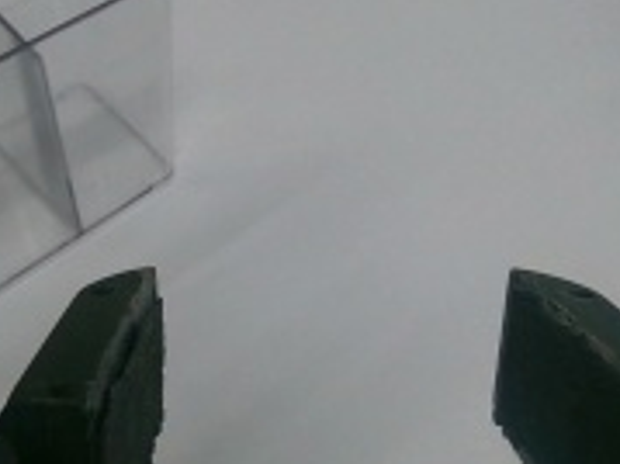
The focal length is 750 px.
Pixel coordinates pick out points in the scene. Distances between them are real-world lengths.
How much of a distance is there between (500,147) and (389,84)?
5.0cm

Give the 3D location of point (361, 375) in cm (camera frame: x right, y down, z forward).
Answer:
(1.6, 4.5, 23.6)

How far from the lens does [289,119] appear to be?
288 mm

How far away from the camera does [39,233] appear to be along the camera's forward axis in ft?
0.75

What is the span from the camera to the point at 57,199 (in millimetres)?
223

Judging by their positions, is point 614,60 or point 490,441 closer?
point 490,441

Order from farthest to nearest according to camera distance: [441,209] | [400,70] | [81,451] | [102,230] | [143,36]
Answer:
1. [400,70]
2. [441,209]
3. [102,230]
4. [143,36]
5. [81,451]

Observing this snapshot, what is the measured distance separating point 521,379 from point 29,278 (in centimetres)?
18.5

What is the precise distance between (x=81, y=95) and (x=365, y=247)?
0.11 meters

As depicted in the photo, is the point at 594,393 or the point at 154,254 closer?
the point at 594,393

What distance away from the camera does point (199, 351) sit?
23.2 cm

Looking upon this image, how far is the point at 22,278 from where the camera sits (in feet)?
0.78

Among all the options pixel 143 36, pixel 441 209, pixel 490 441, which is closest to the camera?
pixel 143 36

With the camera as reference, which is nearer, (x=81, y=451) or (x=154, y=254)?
(x=81, y=451)

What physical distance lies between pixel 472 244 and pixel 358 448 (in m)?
0.09

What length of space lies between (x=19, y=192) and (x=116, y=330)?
0.14 m

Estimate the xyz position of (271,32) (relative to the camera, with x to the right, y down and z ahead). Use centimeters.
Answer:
(-1.6, -8.1, 31.1)

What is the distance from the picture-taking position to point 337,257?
257 mm

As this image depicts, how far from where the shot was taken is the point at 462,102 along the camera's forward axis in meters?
0.30

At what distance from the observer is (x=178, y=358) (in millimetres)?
230

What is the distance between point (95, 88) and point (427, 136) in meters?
0.14

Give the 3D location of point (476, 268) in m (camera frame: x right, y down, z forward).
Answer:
(0.057, 0.013, 0.263)

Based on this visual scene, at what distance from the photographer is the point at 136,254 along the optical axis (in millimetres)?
248
